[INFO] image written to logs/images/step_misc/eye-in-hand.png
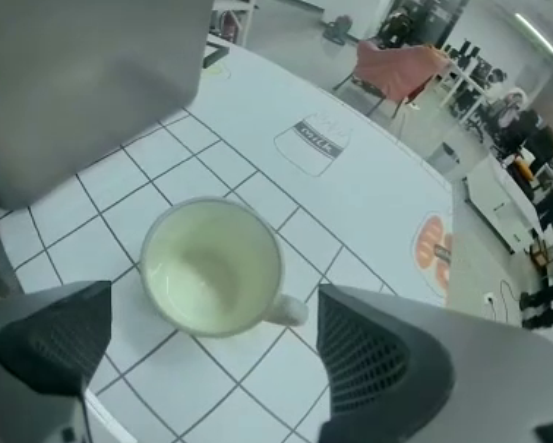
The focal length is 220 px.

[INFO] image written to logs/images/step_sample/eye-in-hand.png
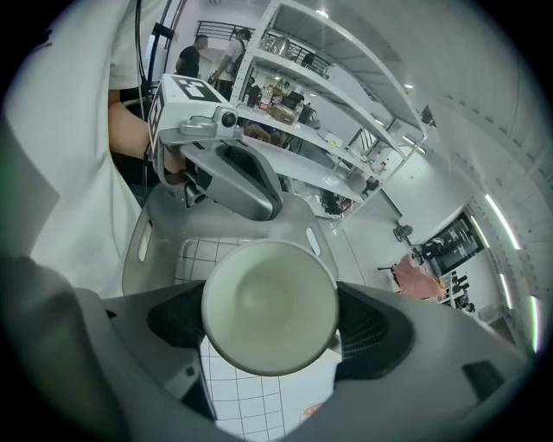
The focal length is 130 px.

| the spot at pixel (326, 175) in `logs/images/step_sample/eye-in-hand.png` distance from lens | 166.3 cm |
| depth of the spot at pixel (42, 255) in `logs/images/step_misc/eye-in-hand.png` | 13.9 cm |
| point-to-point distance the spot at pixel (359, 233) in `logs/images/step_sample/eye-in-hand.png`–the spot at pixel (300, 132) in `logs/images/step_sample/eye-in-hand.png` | 230.3 cm |
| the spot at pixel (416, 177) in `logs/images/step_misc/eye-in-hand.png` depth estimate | 41.5 cm |
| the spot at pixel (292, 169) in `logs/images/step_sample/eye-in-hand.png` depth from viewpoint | 137.8 cm |
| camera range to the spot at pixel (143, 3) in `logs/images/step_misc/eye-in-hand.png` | 10.8 cm |
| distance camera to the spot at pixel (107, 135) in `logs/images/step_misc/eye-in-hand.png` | 18.4 cm |
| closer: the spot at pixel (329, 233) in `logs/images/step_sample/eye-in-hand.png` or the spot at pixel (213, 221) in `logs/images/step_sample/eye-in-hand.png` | The spot at pixel (213, 221) in `logs/images/step_sample/eye-in-hand.png` |
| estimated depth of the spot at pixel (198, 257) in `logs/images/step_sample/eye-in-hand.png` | 37.7 cm |
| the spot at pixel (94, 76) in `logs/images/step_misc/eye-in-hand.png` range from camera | 12.2 cm |
